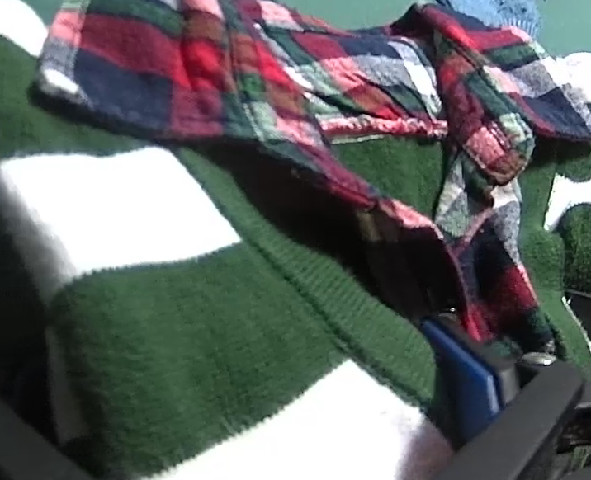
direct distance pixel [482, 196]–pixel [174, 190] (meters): 0.10
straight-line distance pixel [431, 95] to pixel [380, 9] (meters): 0.12
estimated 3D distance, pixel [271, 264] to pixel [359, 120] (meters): 0.08
